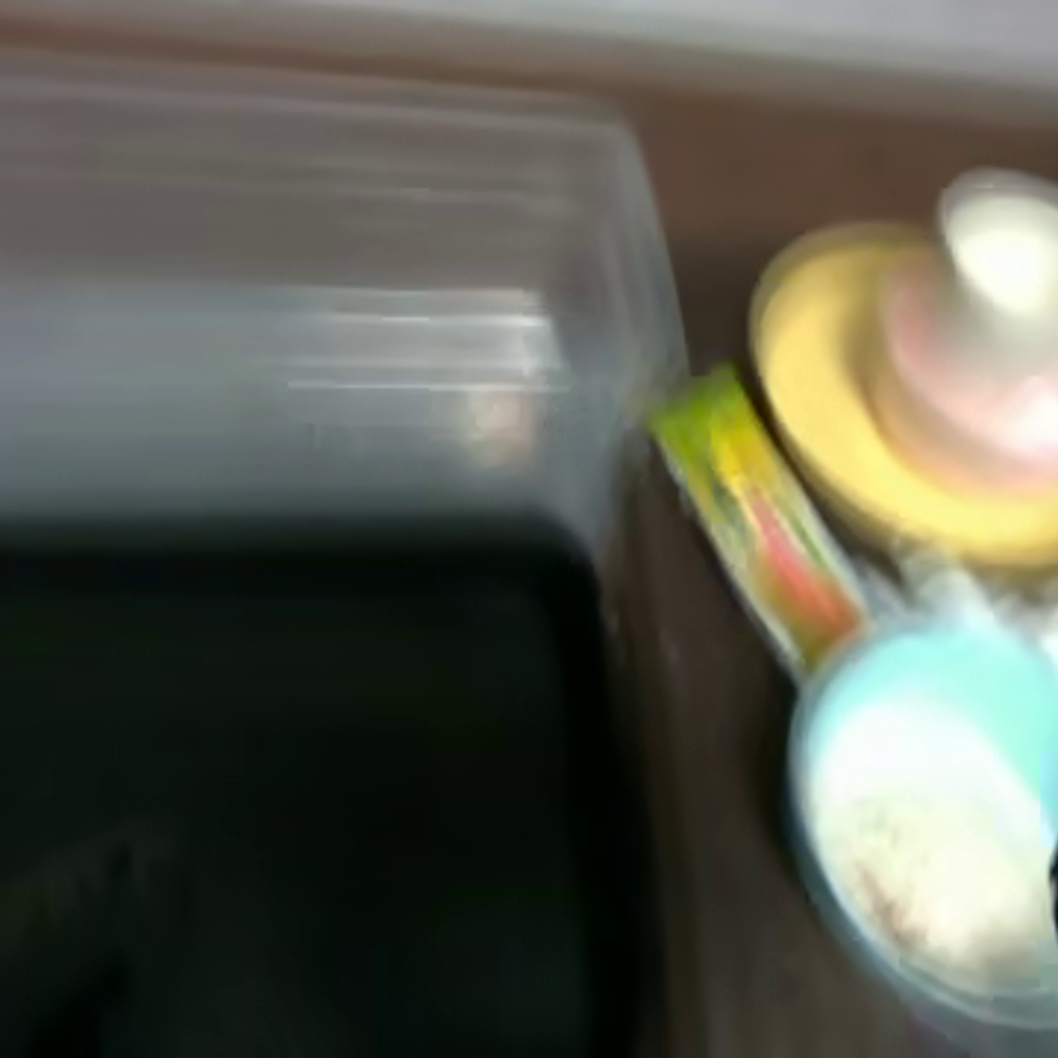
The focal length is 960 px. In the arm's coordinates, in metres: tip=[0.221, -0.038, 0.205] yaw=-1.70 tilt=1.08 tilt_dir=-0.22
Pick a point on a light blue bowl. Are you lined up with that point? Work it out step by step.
Light blue bowl: at (933, 674)
Where the gripper would land if it went straight down: below the picture
Error right in the picture ≈ 0.139 m
Error up in the picture ≈ 0.120 m
Picture right, in the arm's axes = (cos(yaw), sin(yaw)) = (cos(-1.70), sin(-1.70)) = (-0.129, -0.992)
Picture up, in the arm's axes = (-sin(yaw), cos(yaw)) = (0.992, -0.129)
Move = error right × picture right + error up × picture up = 0.139 × (-0.129, -0.992) + 0.120 × (0.992, -0.129) = (0.101, -0.153) m
New position = tip + move = (0.221, -0.038) + (0.101, -0.153) = (0.322, -0.191) m
Distance to move = √(0.101² + (-0.153)²) = 0.183 m
Lined up (within 0.02 m)? 0.183 ≥ 0.02, so no
